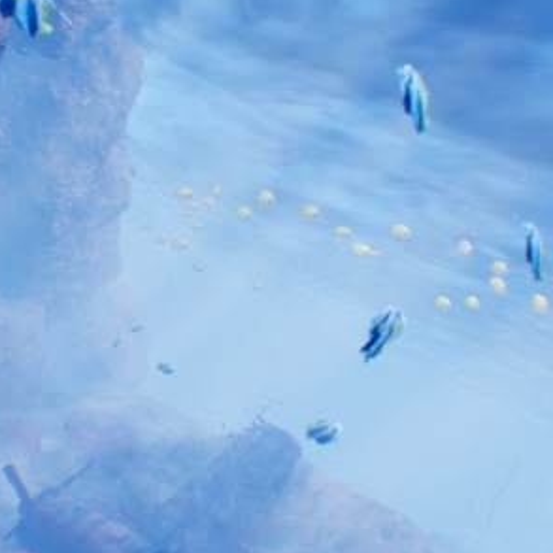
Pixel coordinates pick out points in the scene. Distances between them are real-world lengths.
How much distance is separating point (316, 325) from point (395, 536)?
51517mm

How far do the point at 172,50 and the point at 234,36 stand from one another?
10.6ft

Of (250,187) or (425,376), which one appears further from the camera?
(425,376)

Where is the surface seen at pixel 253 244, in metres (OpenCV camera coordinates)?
(-1.75, -2.27, 41.18)

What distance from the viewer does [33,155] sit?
18505 mm

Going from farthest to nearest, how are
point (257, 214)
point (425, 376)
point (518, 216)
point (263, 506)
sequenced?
point (425, 376) > point (257, 214) > point (518, 216) > point (263, 506)

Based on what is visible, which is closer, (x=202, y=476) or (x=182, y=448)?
(x=202, y=476)

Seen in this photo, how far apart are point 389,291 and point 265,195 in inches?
751

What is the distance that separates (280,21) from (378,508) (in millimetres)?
13399

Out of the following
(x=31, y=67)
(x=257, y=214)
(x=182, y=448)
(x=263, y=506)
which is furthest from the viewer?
(x=257, y=214)

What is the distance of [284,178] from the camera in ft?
82.7

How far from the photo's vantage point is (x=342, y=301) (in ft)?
151

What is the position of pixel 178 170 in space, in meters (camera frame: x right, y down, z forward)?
(-5.38, -5.71, 31.77)

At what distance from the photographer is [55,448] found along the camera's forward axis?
767 inches

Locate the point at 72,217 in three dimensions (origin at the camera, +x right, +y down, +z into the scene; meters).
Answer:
(-6.86, -1.98, 19.51)

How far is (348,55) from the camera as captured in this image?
14.5 m

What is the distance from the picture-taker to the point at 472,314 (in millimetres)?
32361

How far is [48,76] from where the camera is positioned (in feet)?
57.4

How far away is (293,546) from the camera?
16122 mm

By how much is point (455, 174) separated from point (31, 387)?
52.1 feet

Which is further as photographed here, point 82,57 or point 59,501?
point 82,57

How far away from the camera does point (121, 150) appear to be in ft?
70.7

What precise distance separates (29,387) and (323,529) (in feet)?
36.8
